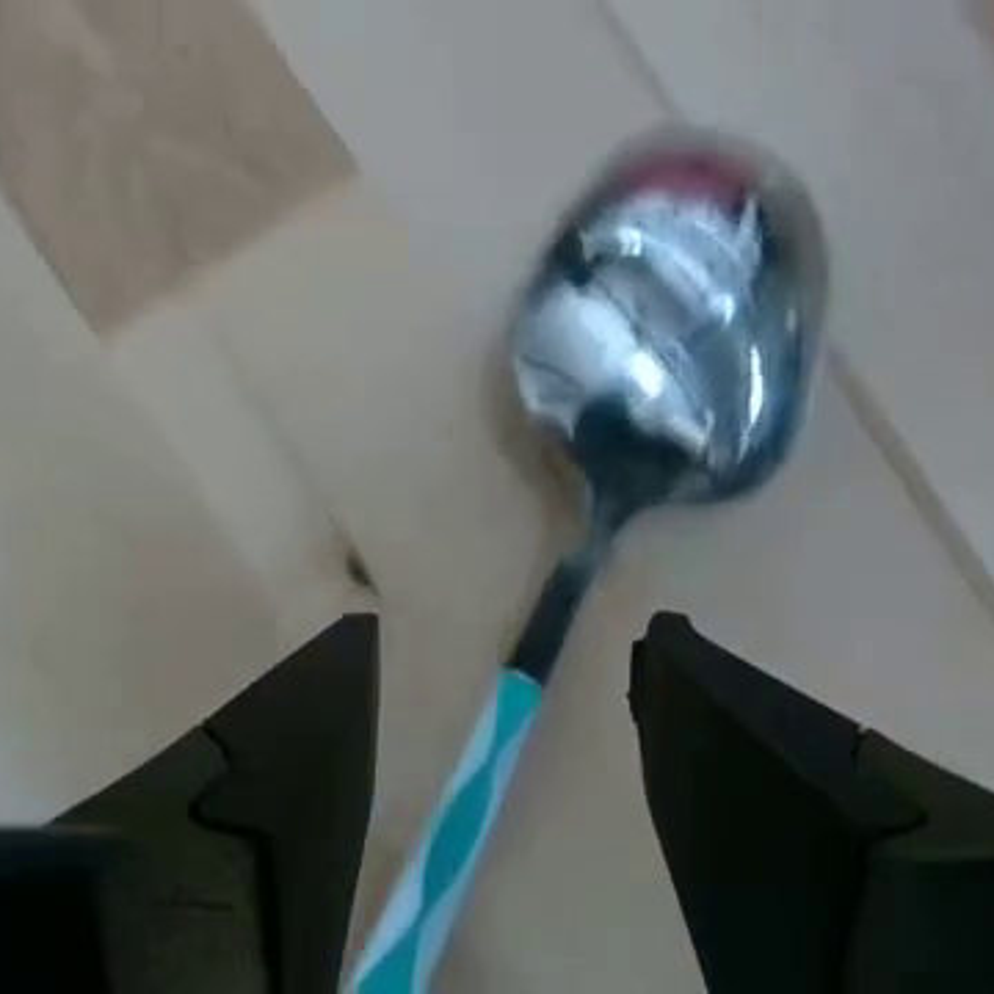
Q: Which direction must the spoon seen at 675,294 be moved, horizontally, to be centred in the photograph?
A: Left.
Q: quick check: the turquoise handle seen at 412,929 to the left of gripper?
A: Yes.
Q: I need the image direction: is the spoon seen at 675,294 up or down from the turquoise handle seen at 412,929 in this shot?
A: Up.
